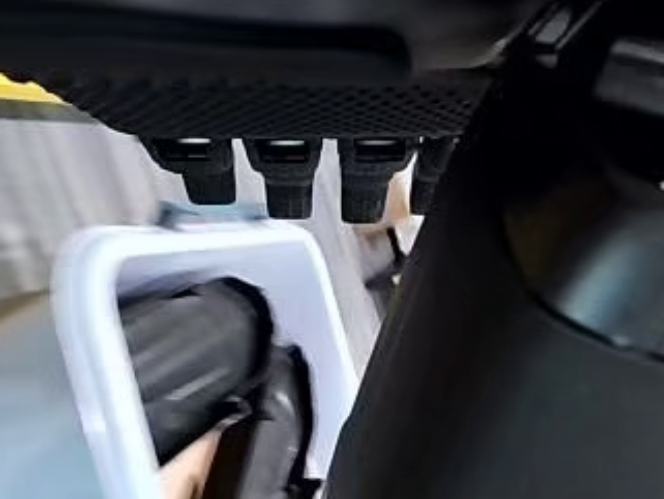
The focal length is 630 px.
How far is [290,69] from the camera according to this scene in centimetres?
6.6

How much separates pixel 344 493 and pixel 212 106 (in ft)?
0.207

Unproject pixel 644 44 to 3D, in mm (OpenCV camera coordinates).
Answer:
(30, -20, 61)

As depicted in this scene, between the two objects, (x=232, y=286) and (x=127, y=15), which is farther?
(x=232, y=286)

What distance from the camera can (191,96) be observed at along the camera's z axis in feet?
0.312

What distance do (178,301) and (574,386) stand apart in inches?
21.07

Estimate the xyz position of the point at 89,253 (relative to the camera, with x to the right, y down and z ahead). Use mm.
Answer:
(-162, 3, 420)

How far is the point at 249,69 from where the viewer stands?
6.7cm

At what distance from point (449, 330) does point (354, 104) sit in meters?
0.041

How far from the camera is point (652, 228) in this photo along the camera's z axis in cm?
5.8

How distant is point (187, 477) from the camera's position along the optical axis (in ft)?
1.834

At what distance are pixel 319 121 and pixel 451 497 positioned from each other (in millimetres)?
63

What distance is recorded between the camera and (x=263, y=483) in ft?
1.954

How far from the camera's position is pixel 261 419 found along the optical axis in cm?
62.0

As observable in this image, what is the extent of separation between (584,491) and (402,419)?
0.022 metres

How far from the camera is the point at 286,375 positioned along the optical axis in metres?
0.687

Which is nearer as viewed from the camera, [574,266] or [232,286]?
[574,266]

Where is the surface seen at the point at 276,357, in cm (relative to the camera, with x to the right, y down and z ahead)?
(-6.1, 11.8, 68.2)

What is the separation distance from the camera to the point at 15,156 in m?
0.946

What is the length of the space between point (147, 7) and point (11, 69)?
0.024 meters
